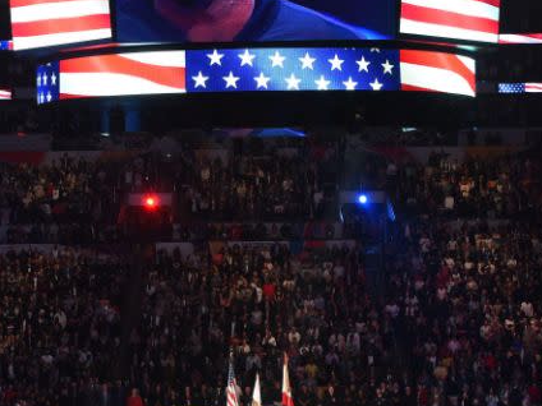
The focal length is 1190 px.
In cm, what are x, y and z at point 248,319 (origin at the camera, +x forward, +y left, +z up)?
(3440, 65, -337)

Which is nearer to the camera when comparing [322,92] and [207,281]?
[322,92]

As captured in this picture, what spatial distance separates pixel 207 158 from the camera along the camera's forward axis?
4259 centimetres

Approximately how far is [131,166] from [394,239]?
10125mm

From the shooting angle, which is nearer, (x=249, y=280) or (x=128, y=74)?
(x=128, y=74)

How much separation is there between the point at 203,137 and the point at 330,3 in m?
21.6

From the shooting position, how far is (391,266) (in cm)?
3710

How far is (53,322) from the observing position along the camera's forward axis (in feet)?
113

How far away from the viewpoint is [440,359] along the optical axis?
33567mm

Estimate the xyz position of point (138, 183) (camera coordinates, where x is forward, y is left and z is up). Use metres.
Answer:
(41.44, 4.63, 0.69)

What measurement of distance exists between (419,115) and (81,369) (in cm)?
1465

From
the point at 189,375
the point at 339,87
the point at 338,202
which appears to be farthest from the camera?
the point at 338,202

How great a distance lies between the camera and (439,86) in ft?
71.5

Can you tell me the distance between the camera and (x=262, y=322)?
3438cm

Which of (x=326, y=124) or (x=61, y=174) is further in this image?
(x=61, y=174)

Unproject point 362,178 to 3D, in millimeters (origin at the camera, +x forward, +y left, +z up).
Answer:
(41558, -3192, 876)

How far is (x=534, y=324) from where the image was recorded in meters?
34.4

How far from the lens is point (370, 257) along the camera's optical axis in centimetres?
3757

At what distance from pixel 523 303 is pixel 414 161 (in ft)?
30.9

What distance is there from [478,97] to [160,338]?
17.3 metres

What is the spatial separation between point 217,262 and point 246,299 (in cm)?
246

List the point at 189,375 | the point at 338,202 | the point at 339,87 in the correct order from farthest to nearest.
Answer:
1. the point at 338,202
2. the point at 189,375
3. the point at 339,87

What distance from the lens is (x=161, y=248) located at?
38.7m
